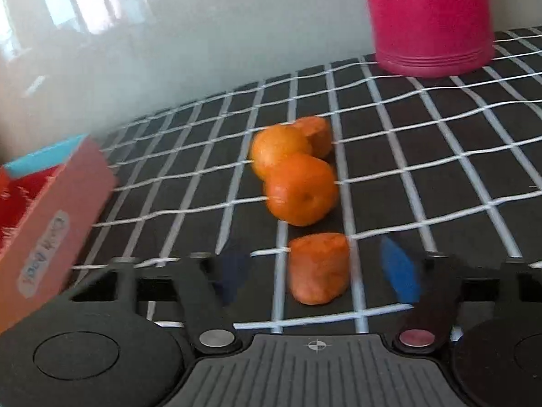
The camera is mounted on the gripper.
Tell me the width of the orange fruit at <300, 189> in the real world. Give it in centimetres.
About 3.9 centimetres.
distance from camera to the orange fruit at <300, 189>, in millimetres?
About 176 millimetres.
